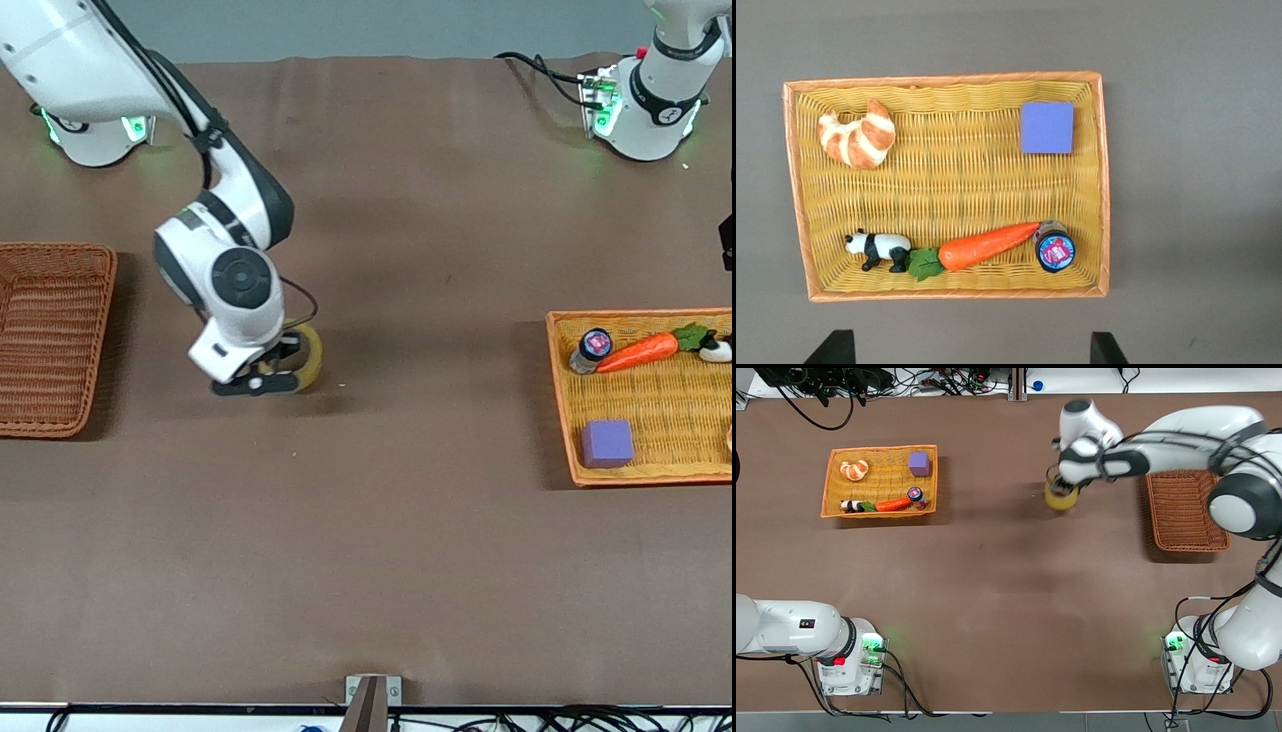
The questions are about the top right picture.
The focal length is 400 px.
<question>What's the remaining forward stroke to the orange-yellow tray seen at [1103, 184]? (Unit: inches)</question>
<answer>13.2 inches</answer>
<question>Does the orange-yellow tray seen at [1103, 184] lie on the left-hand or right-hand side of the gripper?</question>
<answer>right</answer>
